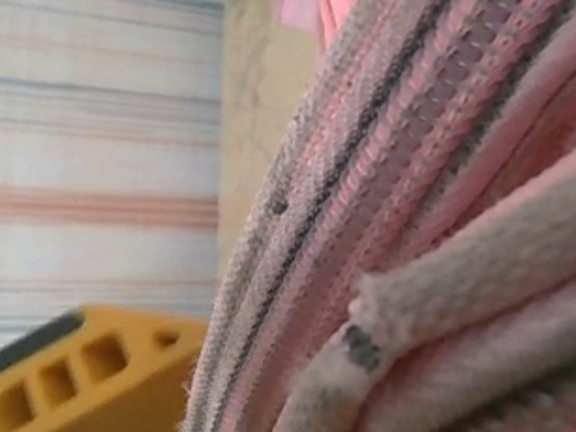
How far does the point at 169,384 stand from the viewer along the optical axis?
0.554 ft

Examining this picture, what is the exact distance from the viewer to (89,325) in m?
0.174

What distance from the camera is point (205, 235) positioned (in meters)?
0.752

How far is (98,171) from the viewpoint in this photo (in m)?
0.715

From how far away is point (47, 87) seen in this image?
2.291 ft

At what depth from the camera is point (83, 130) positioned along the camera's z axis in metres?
0.711

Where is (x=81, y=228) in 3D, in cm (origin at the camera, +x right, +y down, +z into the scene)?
(-19.7, 1.2, 70.8)

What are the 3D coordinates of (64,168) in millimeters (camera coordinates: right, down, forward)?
(-212, -45, 703)

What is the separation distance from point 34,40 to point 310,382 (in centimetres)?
70.6

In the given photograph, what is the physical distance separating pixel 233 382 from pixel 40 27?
0.690 metres

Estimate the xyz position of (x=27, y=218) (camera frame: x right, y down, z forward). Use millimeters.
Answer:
(-243, 3, 689)

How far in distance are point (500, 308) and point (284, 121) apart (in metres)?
0.545

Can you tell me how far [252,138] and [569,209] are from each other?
2.009 ft

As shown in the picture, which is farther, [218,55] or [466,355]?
[218,55]

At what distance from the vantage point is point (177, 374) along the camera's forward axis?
0.549 ft

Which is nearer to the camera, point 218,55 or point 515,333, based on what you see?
point 515,333

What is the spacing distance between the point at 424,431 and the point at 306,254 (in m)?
0.018

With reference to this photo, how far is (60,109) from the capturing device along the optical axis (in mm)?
702

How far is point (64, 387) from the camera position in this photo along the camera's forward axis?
0.562ft
